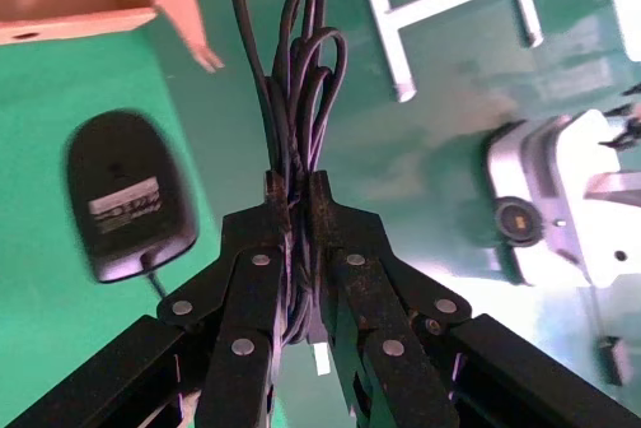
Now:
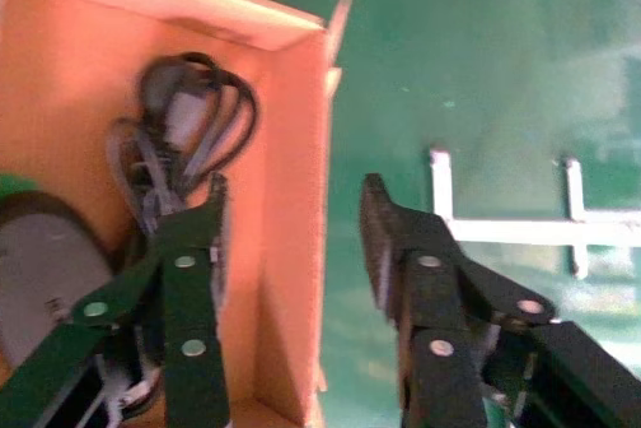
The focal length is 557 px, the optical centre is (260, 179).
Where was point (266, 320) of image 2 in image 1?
out of view
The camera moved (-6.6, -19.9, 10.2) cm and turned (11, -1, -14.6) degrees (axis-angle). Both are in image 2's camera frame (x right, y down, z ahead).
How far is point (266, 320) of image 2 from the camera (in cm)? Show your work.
Match in image 1: out of view, so can't triangulate
Depth by eye: about 33.9 cm
